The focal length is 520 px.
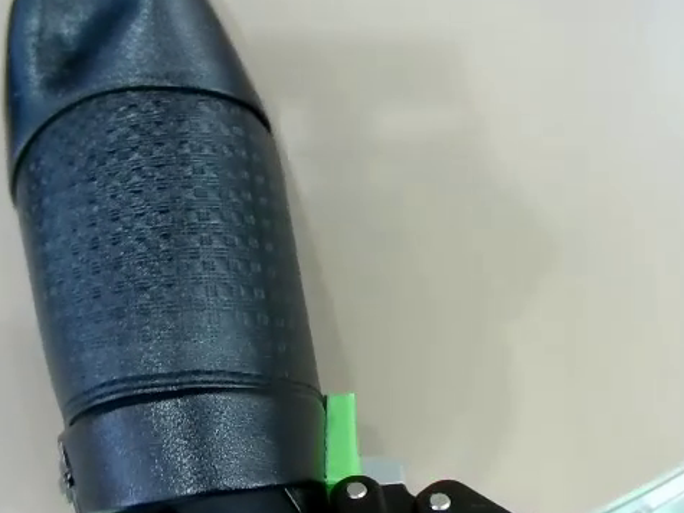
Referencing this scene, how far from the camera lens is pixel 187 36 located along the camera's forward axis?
11.3 centimetres

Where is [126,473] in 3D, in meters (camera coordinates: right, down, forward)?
(-0.042, 0.042, 0.090)

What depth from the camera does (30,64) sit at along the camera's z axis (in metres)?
0.113

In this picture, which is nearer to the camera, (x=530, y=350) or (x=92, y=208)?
(x=92, y=208)

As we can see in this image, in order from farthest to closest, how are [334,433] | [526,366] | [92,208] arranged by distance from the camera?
1. [526,366]
2. [334,433]
3. [92,208]

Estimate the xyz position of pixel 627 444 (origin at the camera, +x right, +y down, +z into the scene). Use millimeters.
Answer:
(141, 90, 219)

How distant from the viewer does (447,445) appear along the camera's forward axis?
204 mm

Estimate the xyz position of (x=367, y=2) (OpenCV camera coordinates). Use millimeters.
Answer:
(9, -85, 162)

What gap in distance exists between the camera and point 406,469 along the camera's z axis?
20.5 centimetres

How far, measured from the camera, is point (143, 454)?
9.1 centimetres

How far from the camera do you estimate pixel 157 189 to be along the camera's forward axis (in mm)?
103

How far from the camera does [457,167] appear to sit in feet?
0.585

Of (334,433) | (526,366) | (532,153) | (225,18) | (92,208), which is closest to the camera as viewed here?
(92,208)

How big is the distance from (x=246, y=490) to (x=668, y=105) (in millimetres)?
209

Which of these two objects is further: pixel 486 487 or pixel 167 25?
pixel 486 487

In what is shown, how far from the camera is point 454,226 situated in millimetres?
183

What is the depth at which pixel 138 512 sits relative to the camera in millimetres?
94

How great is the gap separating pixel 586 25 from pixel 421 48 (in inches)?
2.71

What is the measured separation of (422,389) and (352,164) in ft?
0.294

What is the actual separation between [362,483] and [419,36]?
0.139m

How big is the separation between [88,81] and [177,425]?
0.262 ft

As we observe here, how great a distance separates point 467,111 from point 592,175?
0.057 meters
